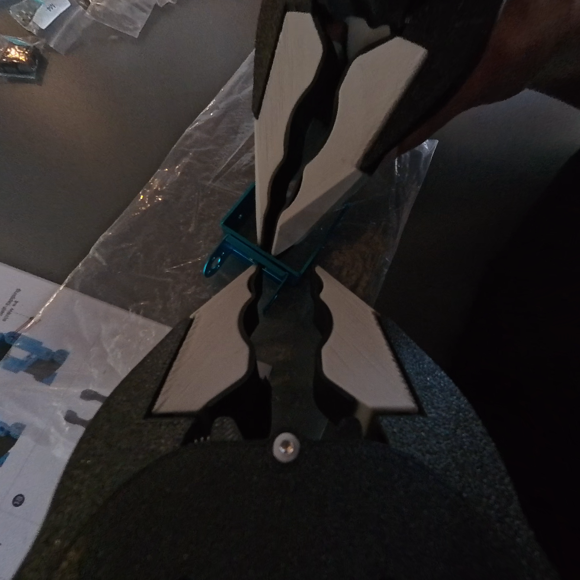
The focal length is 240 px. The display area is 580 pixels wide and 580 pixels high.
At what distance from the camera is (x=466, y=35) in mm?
77

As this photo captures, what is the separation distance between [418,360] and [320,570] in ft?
0.187

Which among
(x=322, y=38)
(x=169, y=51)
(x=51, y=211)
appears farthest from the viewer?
(x=169, y=51)

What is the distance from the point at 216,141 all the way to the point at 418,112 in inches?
5.78

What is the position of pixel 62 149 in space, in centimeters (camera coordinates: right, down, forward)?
(-15.9, -9.8, 17.0)

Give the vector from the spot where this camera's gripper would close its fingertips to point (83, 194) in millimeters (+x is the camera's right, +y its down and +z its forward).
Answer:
(-138, -49, 11)

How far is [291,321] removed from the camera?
0.508 ft

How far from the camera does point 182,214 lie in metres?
0.166

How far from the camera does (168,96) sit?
18.9 centimetres

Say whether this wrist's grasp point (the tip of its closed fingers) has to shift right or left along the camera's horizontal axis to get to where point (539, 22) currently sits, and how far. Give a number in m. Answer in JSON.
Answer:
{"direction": "right", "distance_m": 0.108}

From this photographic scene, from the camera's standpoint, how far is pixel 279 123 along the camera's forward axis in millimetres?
112

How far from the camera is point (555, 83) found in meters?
0.142

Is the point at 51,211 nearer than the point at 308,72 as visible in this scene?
No

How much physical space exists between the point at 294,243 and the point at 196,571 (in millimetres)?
118

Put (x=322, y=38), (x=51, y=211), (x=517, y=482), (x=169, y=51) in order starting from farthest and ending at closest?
(x=169, y=51) > (x=51, y=211) > (x=517, y=482) > (x=322, y=38)

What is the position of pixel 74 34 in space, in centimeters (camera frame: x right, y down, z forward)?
(-17.1, -20.3, 19.3)

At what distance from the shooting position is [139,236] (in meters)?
0.159

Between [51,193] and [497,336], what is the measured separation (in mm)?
304

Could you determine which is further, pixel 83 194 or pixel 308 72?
pixel 83 194

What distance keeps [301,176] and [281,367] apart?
0.106 m

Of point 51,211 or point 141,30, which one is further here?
point 141,30

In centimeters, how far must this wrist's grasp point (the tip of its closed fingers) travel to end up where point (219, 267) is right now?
4.6

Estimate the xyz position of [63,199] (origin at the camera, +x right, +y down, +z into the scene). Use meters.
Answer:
(-0.150, -0.060, 0.161)

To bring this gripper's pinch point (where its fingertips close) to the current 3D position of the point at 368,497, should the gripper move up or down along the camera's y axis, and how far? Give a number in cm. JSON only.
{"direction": "down", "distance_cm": 5.2}

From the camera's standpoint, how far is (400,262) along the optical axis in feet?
0.564

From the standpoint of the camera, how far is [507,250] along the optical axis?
0.597ft

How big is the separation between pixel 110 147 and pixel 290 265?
154 mm
